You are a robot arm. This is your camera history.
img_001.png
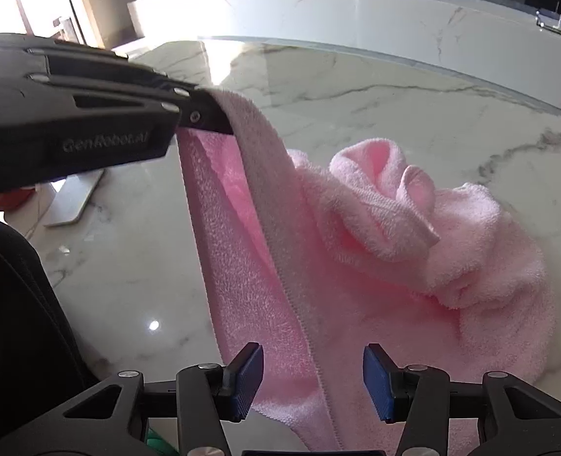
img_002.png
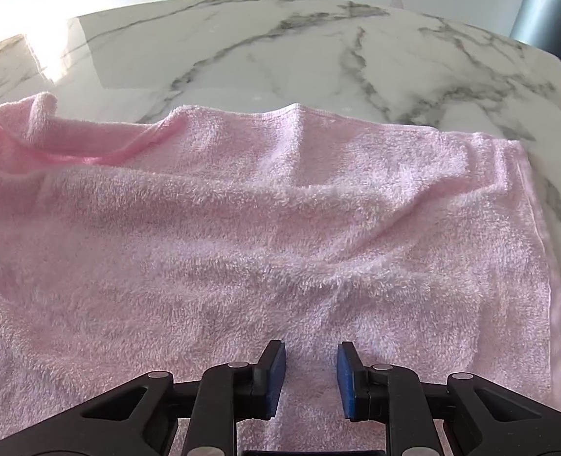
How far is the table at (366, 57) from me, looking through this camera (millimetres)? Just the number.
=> 307
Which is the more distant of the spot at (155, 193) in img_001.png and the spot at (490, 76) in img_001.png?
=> spot at (490, 76) in img_001.png
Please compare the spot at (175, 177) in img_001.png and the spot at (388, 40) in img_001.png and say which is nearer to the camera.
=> spot at (175, 177) in img_001.png
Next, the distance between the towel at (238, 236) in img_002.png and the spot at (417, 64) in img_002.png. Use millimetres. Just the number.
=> 252
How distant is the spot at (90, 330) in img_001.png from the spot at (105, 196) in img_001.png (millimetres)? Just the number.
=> 179
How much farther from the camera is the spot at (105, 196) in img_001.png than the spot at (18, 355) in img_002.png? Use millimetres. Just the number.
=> 271
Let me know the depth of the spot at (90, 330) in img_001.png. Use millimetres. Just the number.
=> 288
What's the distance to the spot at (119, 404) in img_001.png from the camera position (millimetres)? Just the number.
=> 69
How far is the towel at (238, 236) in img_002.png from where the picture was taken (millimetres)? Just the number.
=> 173
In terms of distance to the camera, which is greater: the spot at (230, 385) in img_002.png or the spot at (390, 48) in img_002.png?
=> spot at (390, 48) in img_002.png
